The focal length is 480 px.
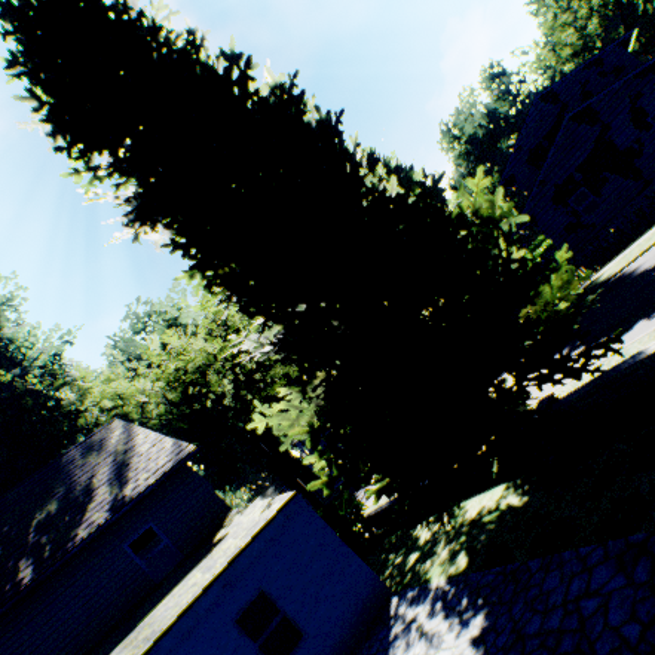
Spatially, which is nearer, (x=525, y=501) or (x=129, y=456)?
(x=525, y=501)

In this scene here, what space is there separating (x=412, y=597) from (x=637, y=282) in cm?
1241

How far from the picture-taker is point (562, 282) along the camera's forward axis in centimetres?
910

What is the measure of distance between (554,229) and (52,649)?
2842 cm

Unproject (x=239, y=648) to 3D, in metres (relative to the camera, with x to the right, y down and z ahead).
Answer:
(-1.85, 6.88, 9.93)

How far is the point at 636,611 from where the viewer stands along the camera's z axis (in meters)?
4.82

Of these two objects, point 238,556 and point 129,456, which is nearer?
point 238,556

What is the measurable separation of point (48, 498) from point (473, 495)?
14770 millimetres

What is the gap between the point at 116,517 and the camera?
14.6m

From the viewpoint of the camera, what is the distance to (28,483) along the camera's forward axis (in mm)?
18879

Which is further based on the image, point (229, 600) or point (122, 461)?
point (122, 461)

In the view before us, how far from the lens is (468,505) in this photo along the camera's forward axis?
1182 centimetres

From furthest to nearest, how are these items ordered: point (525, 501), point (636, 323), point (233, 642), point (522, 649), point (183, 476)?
point (183, 476) > point (636, 323) > point (233, 642) > point (525, 501) > point (522, 649)

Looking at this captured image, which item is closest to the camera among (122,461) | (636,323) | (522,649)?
(522,649)

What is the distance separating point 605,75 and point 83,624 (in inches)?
1582

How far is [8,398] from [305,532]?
72.6 ft

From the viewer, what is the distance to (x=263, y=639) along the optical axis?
10178mm

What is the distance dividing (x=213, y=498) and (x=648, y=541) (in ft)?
44.8

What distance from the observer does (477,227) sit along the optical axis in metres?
9.13

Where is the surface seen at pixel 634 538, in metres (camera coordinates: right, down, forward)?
(3.95, 2.71, 5.74)

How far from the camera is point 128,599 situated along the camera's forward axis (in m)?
13.9

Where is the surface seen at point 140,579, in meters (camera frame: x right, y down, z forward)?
(-5.60, 7.64, 14.28)

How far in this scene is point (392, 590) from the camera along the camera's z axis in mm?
11490
